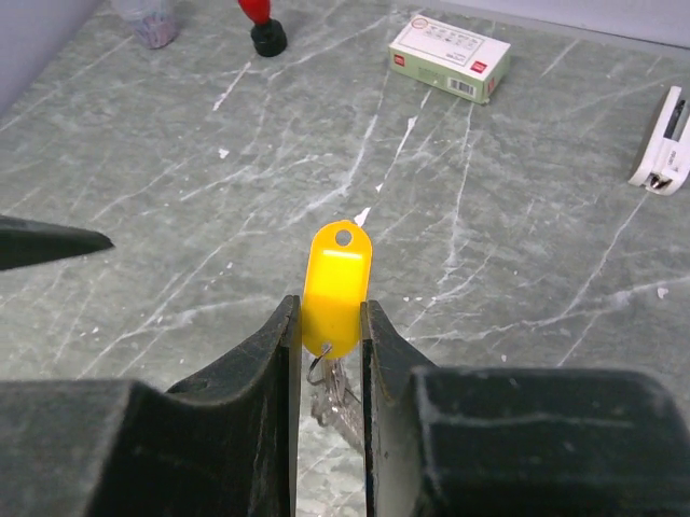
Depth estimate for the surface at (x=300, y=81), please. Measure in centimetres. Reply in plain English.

The estimated depth of the surface at (x=300, y=81) from the camera is 48.7 cm.

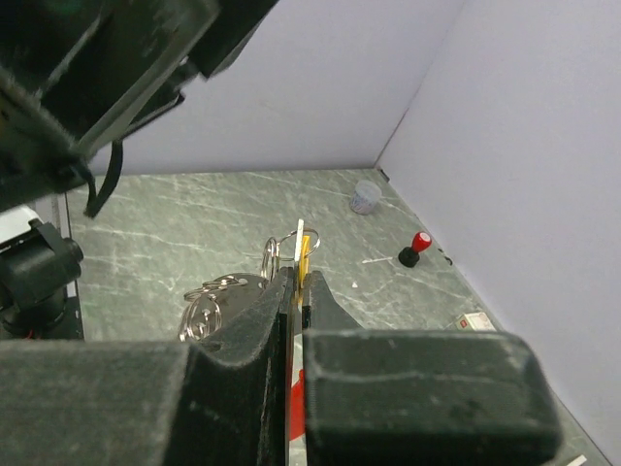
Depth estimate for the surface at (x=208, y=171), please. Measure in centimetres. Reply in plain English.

The estimated depth of the surface at (x=208, y=171) from the camera is 80.3 cm.

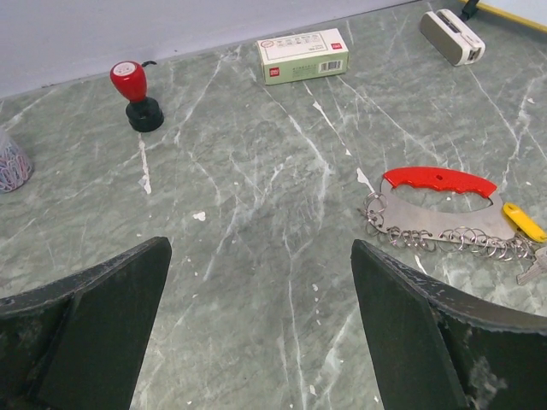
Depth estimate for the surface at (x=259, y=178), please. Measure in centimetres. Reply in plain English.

The estimated depth of the surface at (x=259, y=178) from the camera is 36.5 cm.

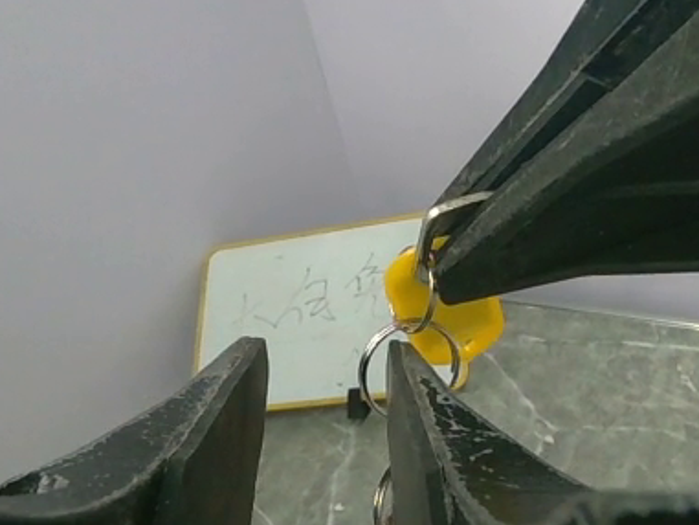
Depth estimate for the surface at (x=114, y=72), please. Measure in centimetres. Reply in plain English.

The estimated depth of the surface at (x=114, y=72) from the camera is 72.4 cm.

